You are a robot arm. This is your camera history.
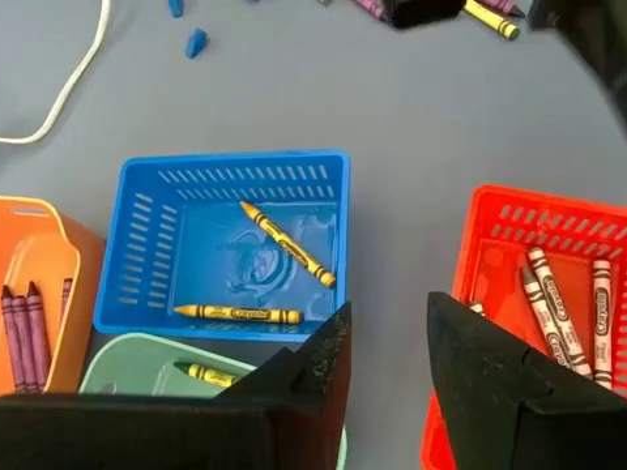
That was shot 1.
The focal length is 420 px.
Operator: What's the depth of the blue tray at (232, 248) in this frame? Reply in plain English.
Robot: Estimated at 31.2 cm.
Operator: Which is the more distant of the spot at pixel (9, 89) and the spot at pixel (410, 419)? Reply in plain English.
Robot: Farther: the spot at pixel (9, 89)
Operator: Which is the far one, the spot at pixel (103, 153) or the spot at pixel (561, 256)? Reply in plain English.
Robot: The spot at pixel (103, 153) is more distant.
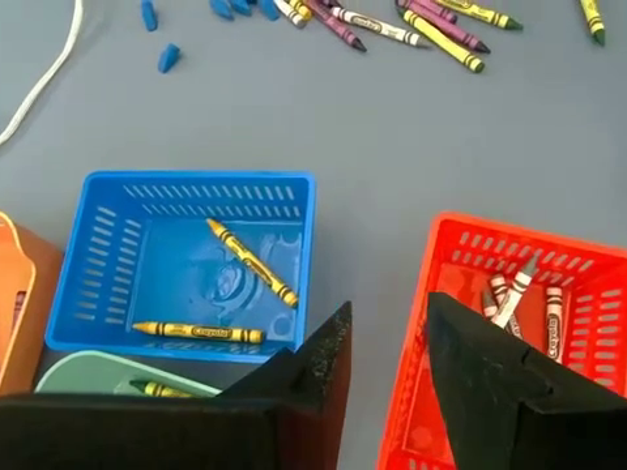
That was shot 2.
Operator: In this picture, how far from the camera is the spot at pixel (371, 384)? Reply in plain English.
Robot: 27.0 cm or so.
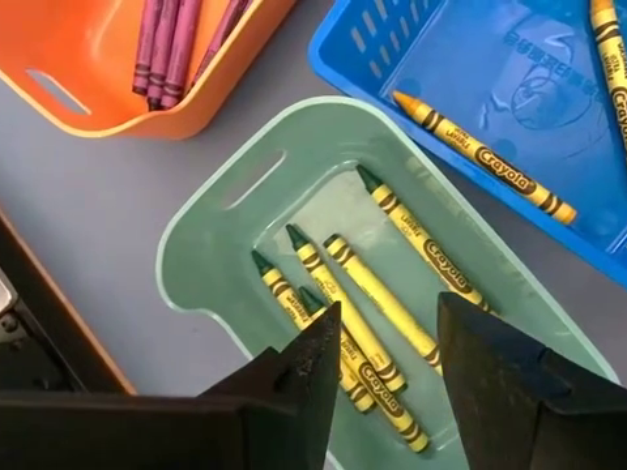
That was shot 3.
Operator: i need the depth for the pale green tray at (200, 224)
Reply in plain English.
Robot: Looks like 16.2 cm.
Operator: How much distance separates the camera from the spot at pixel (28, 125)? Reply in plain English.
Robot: Somewhere near 24.3 cm.
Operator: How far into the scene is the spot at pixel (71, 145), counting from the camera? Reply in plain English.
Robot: Somewhere near 23.6 cm.
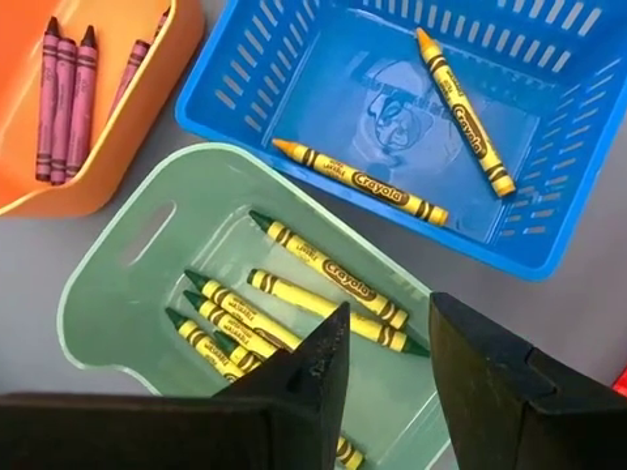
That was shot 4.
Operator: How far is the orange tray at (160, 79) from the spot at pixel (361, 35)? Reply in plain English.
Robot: Best guess: 10.2 cm.
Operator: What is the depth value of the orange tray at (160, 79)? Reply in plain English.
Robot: Around 20.7 cm.
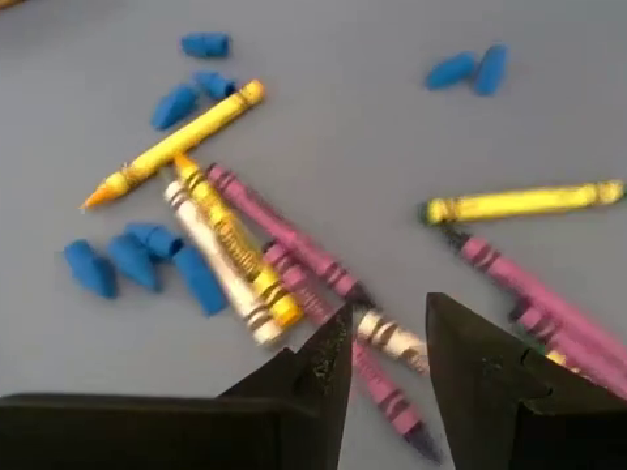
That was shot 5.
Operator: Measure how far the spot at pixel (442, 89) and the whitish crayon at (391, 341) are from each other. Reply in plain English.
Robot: Somewhere around 12.9 cm.
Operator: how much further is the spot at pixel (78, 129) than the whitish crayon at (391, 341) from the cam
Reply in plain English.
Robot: 6.2 cm.
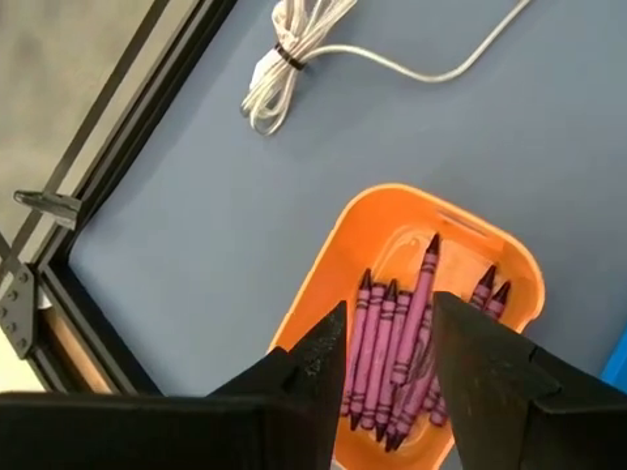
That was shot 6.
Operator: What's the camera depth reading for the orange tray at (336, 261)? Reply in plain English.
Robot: I'd estimate 23.2 cm.
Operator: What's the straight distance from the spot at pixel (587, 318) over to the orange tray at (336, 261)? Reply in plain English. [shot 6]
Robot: Straight line: 13.8 cm.
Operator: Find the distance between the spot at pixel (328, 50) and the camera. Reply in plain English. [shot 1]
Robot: Depth: 34.3 cm.
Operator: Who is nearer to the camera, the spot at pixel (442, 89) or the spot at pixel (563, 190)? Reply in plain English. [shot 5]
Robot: The spot at pixel (563, 190) is closer to the camera.
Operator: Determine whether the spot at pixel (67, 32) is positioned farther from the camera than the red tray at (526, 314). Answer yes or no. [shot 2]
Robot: Yes.
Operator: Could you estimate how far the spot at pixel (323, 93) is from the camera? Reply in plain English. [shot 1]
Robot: It's 33.3 cm away.
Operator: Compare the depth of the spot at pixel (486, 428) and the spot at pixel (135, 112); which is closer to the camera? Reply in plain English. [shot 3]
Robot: The spot at pixel (486, 428) is nearer the lens.
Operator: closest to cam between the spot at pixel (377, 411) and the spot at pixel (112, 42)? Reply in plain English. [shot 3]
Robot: The spot at pixel (377, 411), it seems.
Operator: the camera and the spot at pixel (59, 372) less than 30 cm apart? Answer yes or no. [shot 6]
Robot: No.
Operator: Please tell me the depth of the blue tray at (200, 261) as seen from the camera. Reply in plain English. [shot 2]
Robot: It's roughly 31.1 cm from the lens.
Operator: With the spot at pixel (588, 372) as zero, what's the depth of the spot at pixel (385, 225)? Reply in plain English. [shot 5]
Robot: 3.7 cm behind.
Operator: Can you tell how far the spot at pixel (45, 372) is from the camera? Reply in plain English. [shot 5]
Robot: Around 14.8 cm.
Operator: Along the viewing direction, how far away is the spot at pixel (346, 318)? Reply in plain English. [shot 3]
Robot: 19.1 cm.
